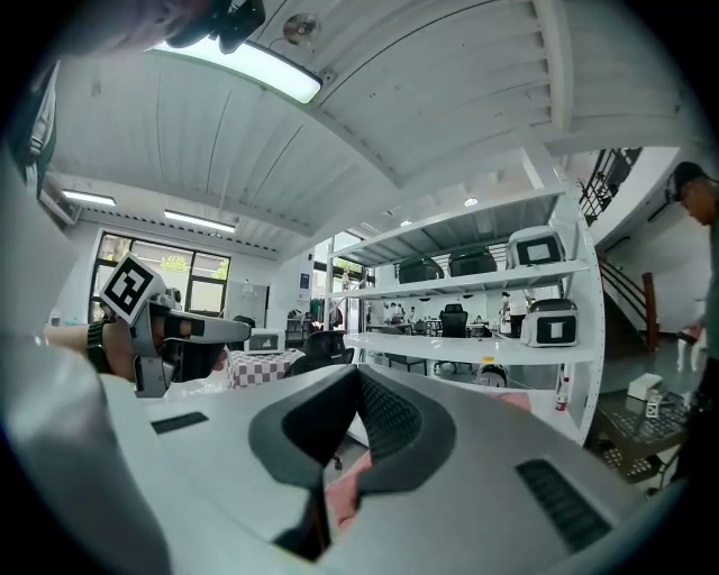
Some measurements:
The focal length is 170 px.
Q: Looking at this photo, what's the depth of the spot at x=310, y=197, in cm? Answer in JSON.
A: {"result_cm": 226.4}
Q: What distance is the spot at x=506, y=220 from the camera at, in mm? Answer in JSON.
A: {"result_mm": 902}
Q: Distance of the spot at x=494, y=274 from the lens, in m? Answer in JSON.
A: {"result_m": 0.722}
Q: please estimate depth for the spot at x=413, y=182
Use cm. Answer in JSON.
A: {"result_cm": 172.4}
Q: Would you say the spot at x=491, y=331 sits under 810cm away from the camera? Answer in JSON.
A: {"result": true}
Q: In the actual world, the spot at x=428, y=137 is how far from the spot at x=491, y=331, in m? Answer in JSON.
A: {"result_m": 6.042}
